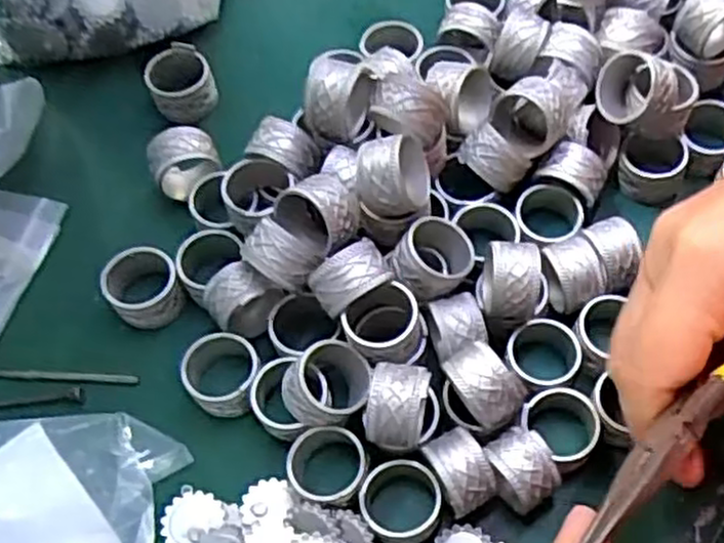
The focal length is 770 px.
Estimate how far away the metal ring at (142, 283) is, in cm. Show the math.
Edge pixels: (99, 290), (183, 291)
Physical span ≈ 3.3 cm
Span in pixels = sqrt((183 - 99)^2 + (291 - 290)^2) = 84 px
Depth = focal length * physical span / span in pixels = 770 * 3.3 / 84 = 30.2 cm
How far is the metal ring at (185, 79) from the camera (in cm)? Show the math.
Edge pixels: (162, 49), (198, 124)
Physical span ≈ 3.7 cm
Span in pixels = sqrt((198 - 162)^2 + (124 - 49)^2) = 83 px
Depth = focal length * physical span / span in pixels = 770 * 3.7 / 83 = 34.3 cm
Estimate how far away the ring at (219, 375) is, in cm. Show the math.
Edge pixels: (219, 331), (219, 419)
Physical span ≈ 3.2 cm
Span in pixels = 419 - 331 = 88 px
Depth = focal length * physical span / span in pixels = 770 * 3.2 / 88 = 28.0 cm
